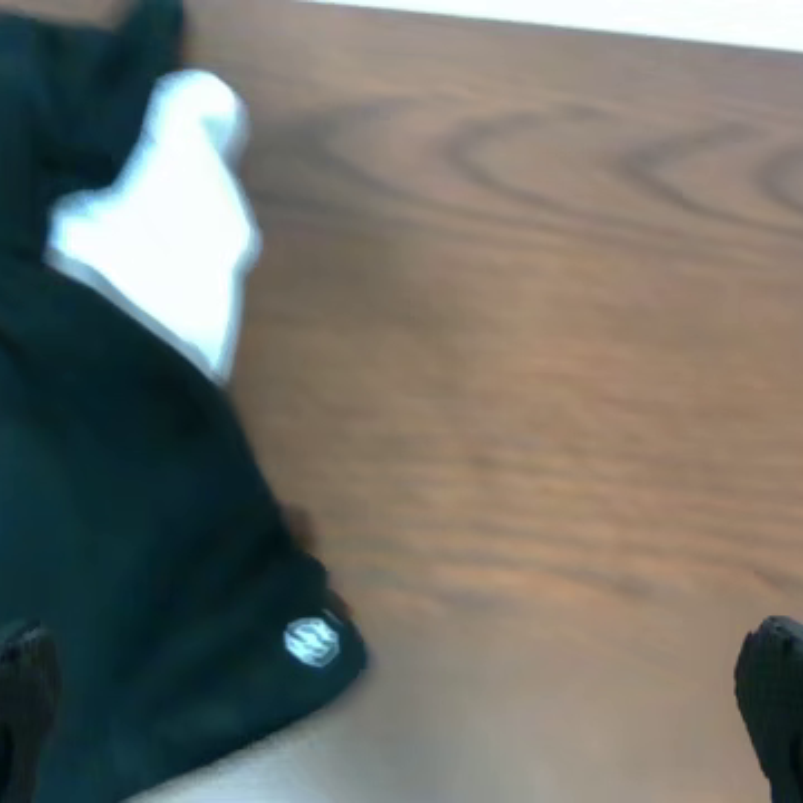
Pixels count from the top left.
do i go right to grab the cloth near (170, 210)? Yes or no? No.
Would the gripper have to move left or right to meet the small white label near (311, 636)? Left, judging by the image.
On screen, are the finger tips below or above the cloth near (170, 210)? The finger tips appear below the cloth near (170, 210) in the photo.
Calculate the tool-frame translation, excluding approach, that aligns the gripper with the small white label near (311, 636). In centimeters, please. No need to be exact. Move the gripper 4 cm to the left and 15 cm down.
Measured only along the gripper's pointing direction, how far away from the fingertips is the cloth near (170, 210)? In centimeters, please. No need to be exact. Something like 28 cm.
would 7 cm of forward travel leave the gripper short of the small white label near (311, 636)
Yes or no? Yes.
